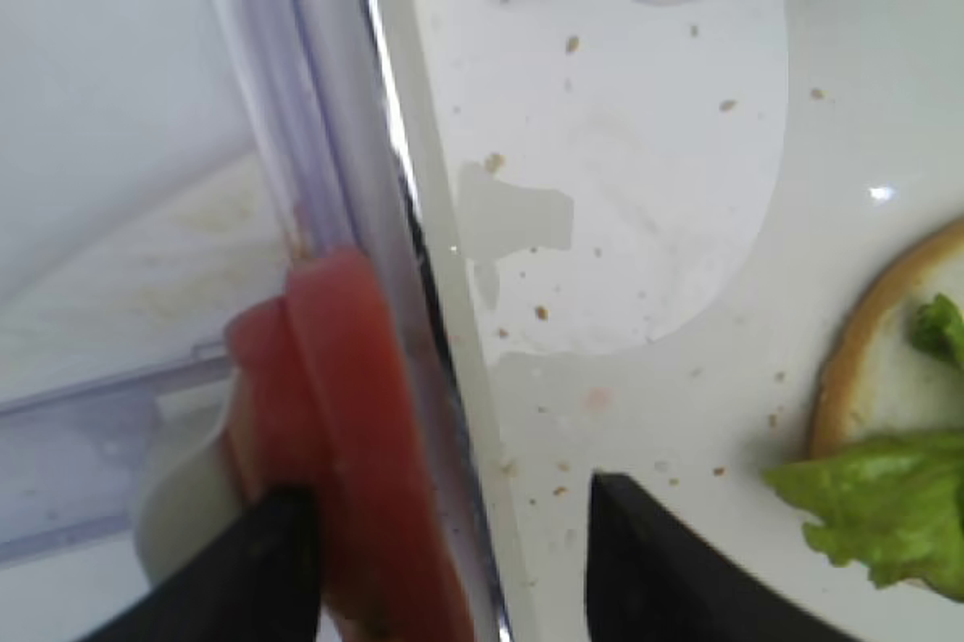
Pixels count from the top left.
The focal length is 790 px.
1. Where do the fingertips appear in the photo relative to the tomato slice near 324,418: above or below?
below
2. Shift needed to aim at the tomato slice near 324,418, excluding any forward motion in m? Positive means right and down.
[-0.018, -0.024]
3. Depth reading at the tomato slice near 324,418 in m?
0.104
